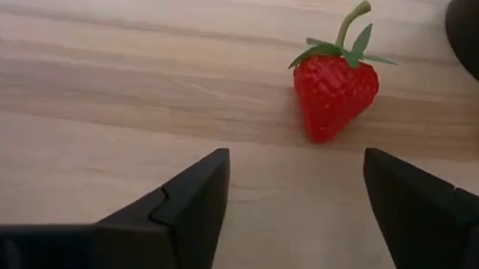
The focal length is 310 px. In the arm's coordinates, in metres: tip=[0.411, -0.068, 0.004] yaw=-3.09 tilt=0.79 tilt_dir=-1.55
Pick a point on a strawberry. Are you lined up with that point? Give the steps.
Strawberry: at (334, 97)
Where the gripper would land if lowered straight down: (298, 170)
Error right in the picture ~ 0.011 m
Error up in the picture ~ 0.021 m
Picture right, in the arm's axes = (cos(yaw), sin(yaw)) = (cos(-3.09), sin(-3.09)) = (-0.999, -0.052)
Picture up, in the arm's axes = (-sin(yaw), cos(yaw)) = (0.052, -0.999)
Move = error right * picture right + error up * picture up = 0.011 * (-0.999, -0.052) + 0.021 * (0.052, -0.999) = (-0.010, -0.022) m
New position = tip + move = (0.411, -0.068) + (-0.010, -0.022) = (0.401, -0.090) m
Distance to move = sqrt((-0.010)**2 + (-0.022)**2) = 0.024 m
Lined up (within 0.02 m)? 0.024 >= 0.02, so no
